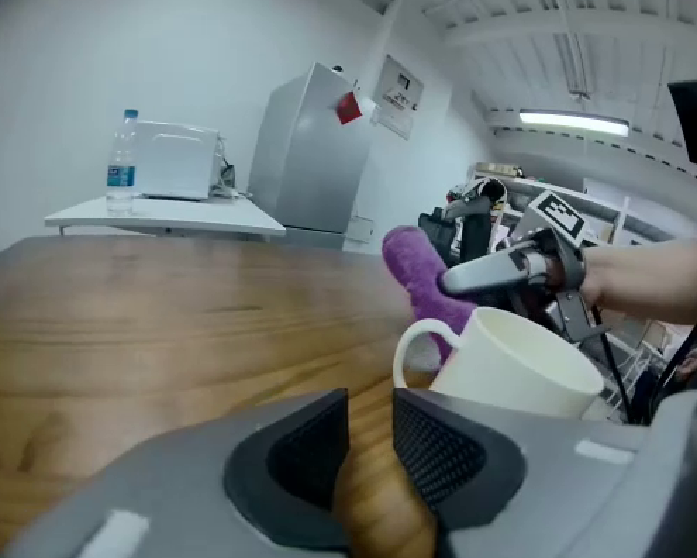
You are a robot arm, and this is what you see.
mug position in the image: 520,364
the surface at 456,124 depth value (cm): 209.6
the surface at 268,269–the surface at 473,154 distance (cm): 340.5
